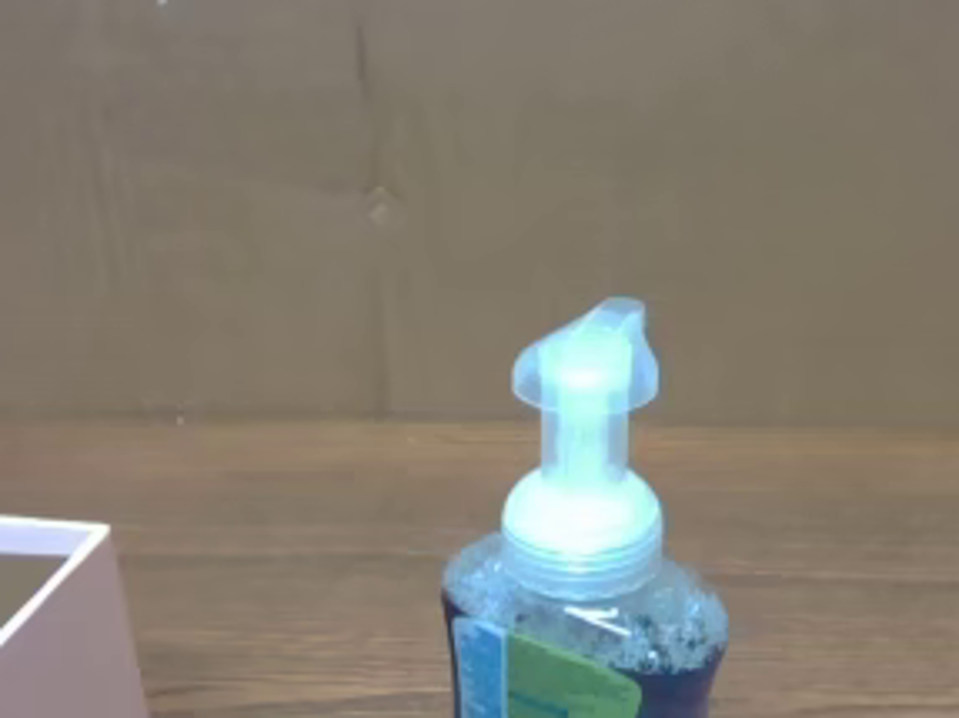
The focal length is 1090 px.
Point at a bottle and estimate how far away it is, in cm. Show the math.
Position in the image: (586, 622)
Edge pixels: (446, 612), (723, 612)
Apparent span = 723 - 446 = 277 px
Actual span: about 7.5 cm
Distance = focal length * actual span / apparent span = 1090 * 7.5 / 277 = 29.5 cm
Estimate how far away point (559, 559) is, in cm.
27.5
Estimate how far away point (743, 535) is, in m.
0.518
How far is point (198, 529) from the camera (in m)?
0.519
